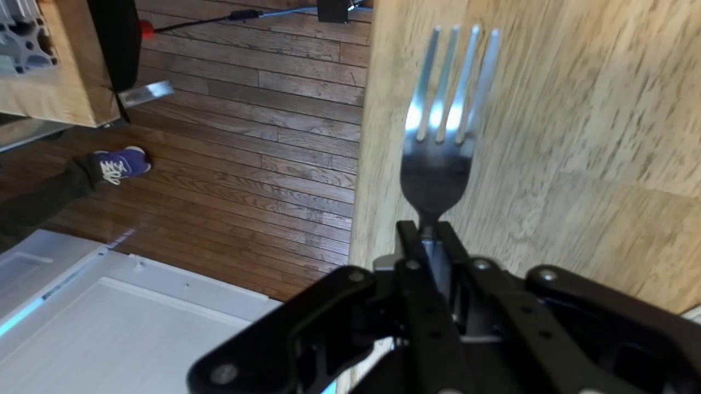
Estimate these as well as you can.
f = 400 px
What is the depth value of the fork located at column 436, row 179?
Depth: 15.7 cm.
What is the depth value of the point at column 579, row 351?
Depth: 8.1 cm.
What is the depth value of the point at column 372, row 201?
Depth: 25.7 cm.
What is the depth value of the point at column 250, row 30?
Depth: 122.2 cm.
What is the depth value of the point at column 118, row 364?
Depth: 159.0 cm.
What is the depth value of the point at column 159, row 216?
Depth: 179.8 cm.
